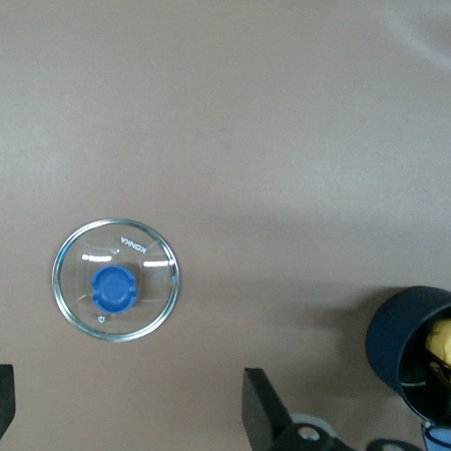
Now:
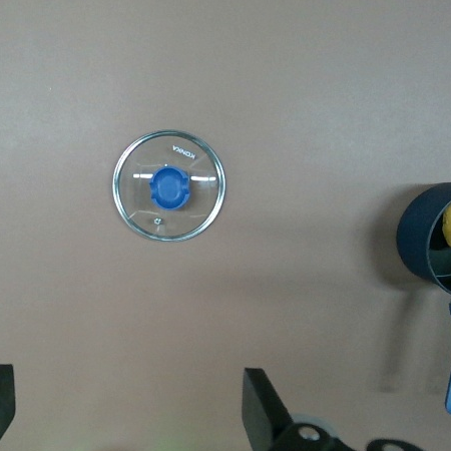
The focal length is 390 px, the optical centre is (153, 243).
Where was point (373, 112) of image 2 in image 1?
[342, 209]
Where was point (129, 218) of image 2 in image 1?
[70, 313]
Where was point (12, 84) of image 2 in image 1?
out of view
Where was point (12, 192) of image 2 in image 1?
out of view
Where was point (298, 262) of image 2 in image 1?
[258, 365]
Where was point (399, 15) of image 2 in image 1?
[370, 110]
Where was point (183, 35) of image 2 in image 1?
[138, 116]
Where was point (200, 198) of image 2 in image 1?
[152, 294]
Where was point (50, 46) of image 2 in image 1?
out of view
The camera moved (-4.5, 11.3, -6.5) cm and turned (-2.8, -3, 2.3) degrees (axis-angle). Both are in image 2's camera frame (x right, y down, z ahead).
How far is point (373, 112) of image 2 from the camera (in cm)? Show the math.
Same point in image 1: (342, 209)
Lens distortion: small
Without the rotation = (342, 209) rotated by (2.8, 3, -2.3) degrees = (367, 180)
Disparity in y = 180 - 112 = 68 px
Pixels from centre = 180 - 243 = -63 px
Depth = (focal length × move down - pixels from centre × move ahead) / disparity = (390 × 11.3 - (-63) × (-6.5)) / 68 = (4407 - 409.5) / 68 = 3997.5 / 68 = 58.8 cm
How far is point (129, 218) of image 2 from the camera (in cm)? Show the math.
Same point in image 1: (70, 313)
Lens distortion: small
Without the rotation = (70, 313) rotated by (2.8, 3, -2.3) degrees = (94, 296)
Disparity in y = 296 - 218 = 78 px
Pixels from centre = 296 - 243 = 53 px
Depth = (focal length × move down - pixels from centre × move ahead) / disparity = (390 × 11.3 - 53 × (-6.5)) / 78 = (4407 - (-344.5)) / 78 = 4751.5 / 78 = 60.9 cm
